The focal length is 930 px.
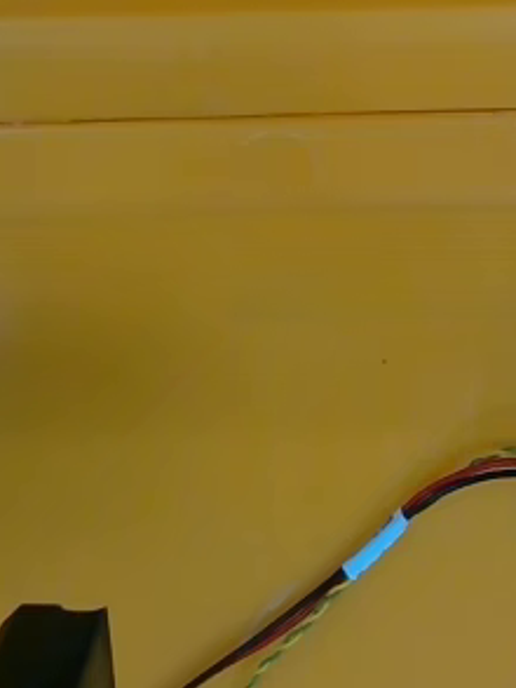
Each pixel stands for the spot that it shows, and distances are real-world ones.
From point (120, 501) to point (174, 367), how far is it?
0.042 m

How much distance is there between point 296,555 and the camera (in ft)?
0.830

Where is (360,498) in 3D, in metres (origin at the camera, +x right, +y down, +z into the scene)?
(0.026, 0.038, 0.243)

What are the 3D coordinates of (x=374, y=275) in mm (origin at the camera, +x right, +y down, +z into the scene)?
(27, -16, 212)

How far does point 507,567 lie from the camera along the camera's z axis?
0.252 m

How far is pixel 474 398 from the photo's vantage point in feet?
0.743

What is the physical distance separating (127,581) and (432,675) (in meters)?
0.088

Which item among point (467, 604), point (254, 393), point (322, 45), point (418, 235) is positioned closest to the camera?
point (322, 45)

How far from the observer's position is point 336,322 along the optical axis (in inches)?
8.60

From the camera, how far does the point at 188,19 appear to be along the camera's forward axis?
12.5cm

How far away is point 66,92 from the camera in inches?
5.14

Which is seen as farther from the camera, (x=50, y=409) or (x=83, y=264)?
(x=50, y=409)

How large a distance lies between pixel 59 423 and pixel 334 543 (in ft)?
0.251

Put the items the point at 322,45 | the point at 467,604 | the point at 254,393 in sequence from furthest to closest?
the point at 467,604 → the point at 254,393 → the point at 322,45

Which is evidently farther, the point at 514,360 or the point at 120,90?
the point at 514,360

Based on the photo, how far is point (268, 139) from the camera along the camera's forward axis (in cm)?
13.2

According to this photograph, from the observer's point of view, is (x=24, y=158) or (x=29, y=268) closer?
(x=24, y=158)

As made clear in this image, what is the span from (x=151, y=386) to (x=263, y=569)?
61 mm

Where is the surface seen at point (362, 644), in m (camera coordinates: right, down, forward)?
(0.029, 0.081, 0.267)

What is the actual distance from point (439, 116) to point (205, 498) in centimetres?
14.2

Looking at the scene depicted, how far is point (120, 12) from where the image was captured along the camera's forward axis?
0.128 metres

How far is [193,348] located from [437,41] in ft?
0.382

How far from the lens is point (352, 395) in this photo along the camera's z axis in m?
0.228
